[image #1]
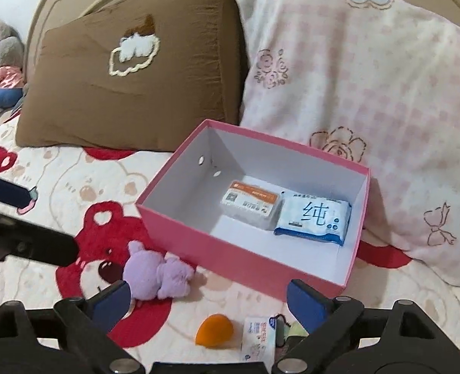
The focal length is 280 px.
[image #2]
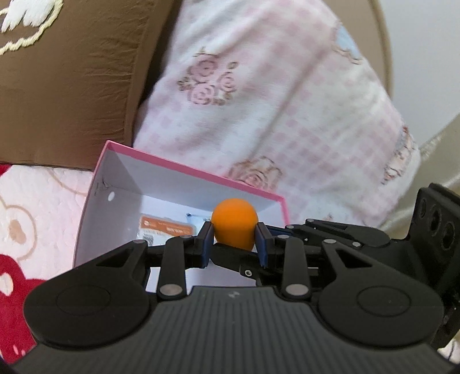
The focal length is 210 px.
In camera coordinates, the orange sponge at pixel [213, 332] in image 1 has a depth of 12.6 inches.
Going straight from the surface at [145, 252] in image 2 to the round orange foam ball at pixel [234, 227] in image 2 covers 3.0 inches.
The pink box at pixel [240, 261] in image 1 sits 13.2 inches from the camera.
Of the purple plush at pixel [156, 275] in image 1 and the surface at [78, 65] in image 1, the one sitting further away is the surface at [78, 65] in image 1.
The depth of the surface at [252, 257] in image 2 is 5.4 inches.
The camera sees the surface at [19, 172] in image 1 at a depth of 22.5 inches.
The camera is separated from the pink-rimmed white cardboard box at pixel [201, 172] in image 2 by 10.8 inches.
